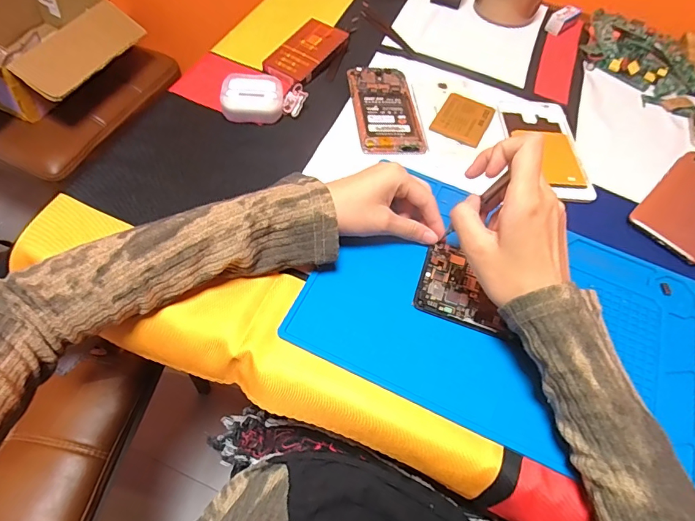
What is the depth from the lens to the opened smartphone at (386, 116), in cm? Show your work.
Edges: (377, 67), (395, 154)
Physical span across the view ≈ 9.9 cm
Span in pixels = √((395 - 377)² + (154 - 67)²) = 89 px
Focal length ≈ 430 px
Distance = focal length × physical span / span in pixels = 430 × 9.9 / 89 = 47.8 cm
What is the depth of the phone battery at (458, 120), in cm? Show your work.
Edges: (439, 109), (486, 129)
Physical span across the view ≈ 5.7 cm
Span in pixels = √((486 - 439)² + (129 - 109)²) = 51 px
Distance = focal length × physical span / span in pixels = 430 × 5.7 / 51 = 48.1 cm
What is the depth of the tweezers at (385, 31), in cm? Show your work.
Edges: (362, 2), (413, 56)
Physical span across the view ≈ 9.7 cm
Span in pixels = √((413 - 362)² + (56 - 2)²) = 74 px
Distance = focal length × physical span / span in pixels = 430 × 9.7 / 74 = 56.4 cm
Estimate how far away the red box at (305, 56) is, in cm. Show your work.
Edges: (279, 78), (337, 27)
Physical span across the view ≈ 9.2 cm
Span in pixels = √((337 - 279)² + (78 - 27)²) = 77 px
Distance = focal length × physical span / span in pixels = 430 × 9.2 / 77 = 51.4 cm
